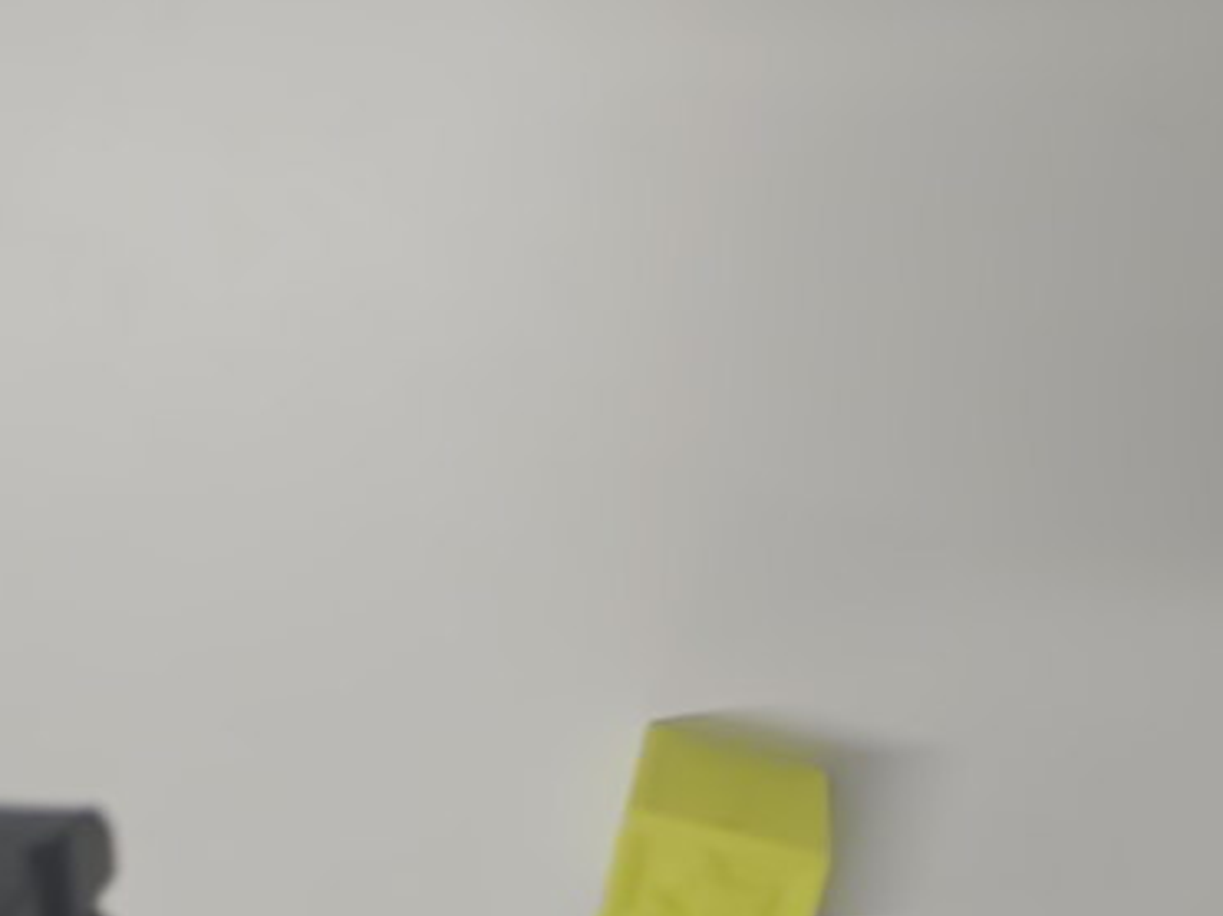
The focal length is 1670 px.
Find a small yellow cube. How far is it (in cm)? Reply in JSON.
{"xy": [710, 881], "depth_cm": 43.0}
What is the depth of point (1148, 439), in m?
0.456
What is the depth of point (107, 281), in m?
0.446
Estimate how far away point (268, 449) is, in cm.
45.8
